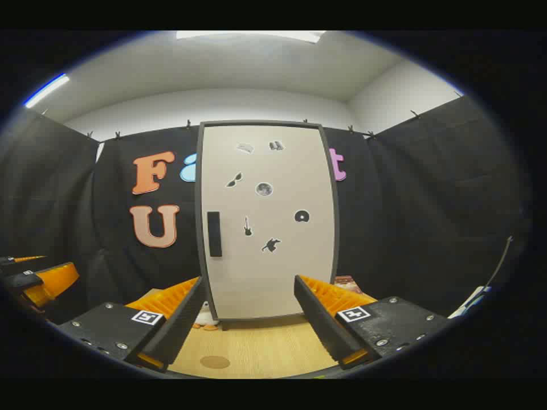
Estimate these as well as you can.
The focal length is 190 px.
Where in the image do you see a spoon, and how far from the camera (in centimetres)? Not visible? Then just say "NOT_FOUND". NOT_FOUND
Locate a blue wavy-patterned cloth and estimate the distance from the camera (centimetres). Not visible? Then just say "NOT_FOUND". NOT_FOUND
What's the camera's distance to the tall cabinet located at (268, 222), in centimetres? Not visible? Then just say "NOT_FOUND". 48.4
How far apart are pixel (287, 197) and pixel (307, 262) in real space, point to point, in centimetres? 22.2
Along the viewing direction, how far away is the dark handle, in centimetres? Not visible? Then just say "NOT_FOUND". 43.7
